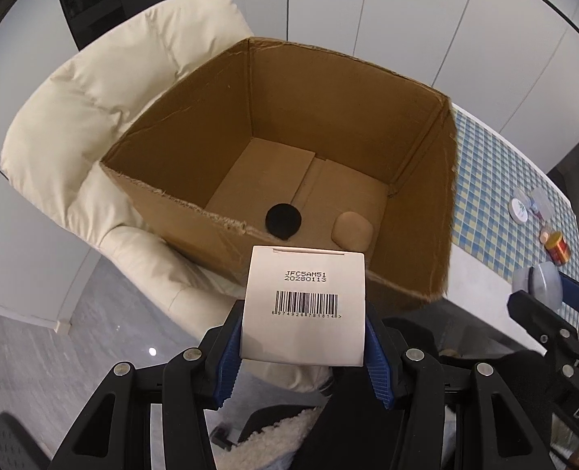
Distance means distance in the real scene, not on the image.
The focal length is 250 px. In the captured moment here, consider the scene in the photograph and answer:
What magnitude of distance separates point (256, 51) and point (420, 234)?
13.01 inches

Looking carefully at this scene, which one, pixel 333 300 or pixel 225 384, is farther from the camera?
pixel 333 300

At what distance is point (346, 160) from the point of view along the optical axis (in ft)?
1.393

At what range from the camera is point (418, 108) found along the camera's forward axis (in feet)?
0.891

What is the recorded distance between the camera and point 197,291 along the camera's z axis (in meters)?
0.246

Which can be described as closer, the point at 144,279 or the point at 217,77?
the point at 144,279

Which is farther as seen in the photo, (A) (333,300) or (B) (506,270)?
(B) (506,270)

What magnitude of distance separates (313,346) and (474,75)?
141.2cm

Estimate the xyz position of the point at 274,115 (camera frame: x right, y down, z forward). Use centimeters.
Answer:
(-2.8, -20.5, 39.6)

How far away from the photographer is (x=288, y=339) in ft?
0.301

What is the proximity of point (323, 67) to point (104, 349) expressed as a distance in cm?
105.1

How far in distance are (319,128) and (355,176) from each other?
10.8 cm

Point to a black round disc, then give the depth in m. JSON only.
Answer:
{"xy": [284, 222], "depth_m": 0.374}

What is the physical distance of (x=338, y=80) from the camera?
0.293 meters

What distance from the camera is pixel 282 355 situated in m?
0.089

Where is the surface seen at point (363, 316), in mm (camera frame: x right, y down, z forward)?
(29, 32, 93)

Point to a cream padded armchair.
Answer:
[84, 103]

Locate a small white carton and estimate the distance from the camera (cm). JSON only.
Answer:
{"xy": [303, 306], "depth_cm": 9.6}

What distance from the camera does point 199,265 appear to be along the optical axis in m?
0.357

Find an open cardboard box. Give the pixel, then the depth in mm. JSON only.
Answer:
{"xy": [190, 132], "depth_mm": 282}

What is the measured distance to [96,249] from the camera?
0.274 metres
